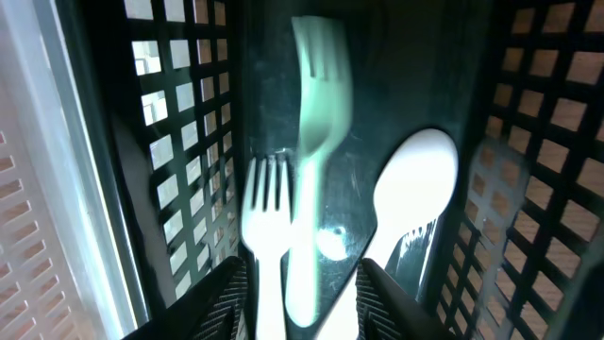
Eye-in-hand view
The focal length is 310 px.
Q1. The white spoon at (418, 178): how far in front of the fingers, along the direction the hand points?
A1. Looks like 5.6 cm.

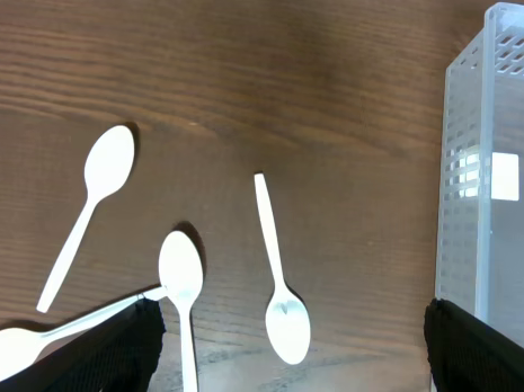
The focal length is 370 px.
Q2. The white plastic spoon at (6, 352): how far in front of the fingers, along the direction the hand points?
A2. Looks like 13.6 cm.

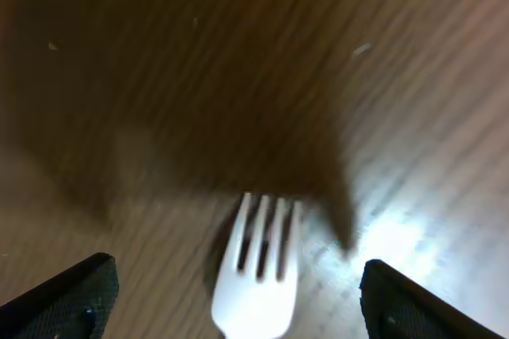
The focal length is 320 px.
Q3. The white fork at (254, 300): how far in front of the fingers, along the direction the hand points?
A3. Looks like 0.6 cm.

